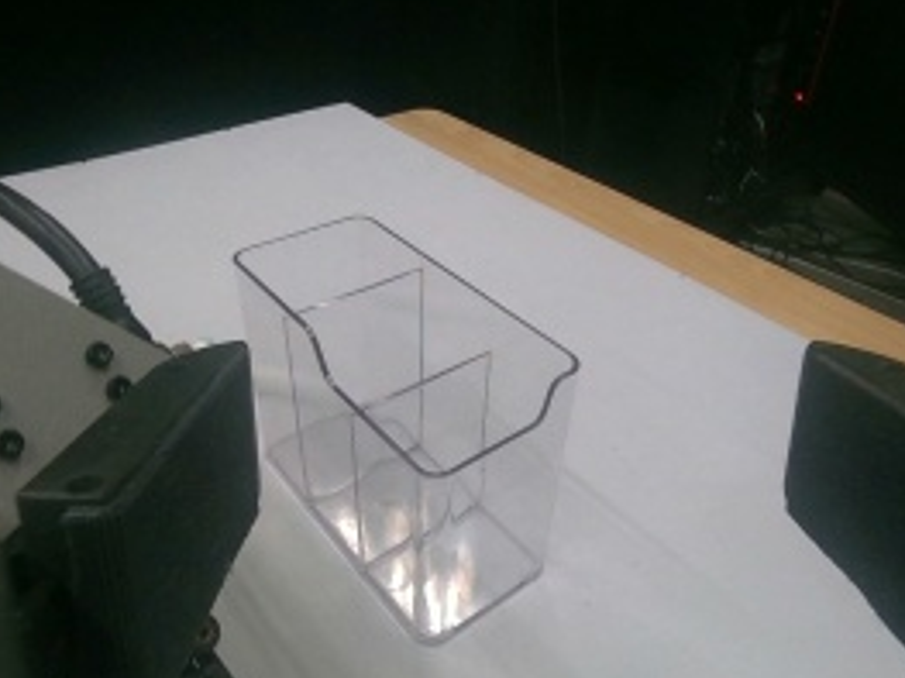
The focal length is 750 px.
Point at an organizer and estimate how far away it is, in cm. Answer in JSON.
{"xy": [414, 387], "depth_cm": 25.2}
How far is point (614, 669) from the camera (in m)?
0.257
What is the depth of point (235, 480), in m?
0.087
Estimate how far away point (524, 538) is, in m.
0.263
